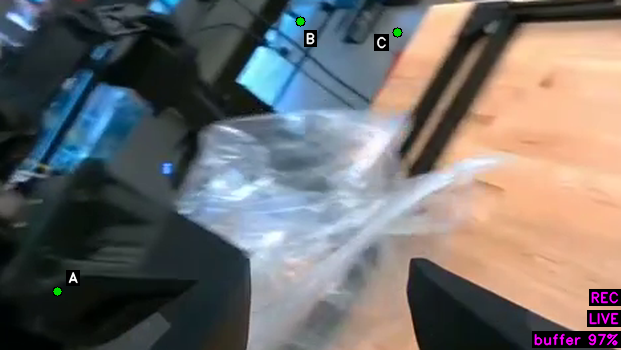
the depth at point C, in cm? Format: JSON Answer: {"estimate_cm": 220.1}
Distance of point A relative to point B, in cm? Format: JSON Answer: {"estimate_cm": 308.5}
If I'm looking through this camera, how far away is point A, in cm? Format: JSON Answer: {"estimate_cm": 14.4}
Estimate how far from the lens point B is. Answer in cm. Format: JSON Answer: {"estimate_cm": 302.8}
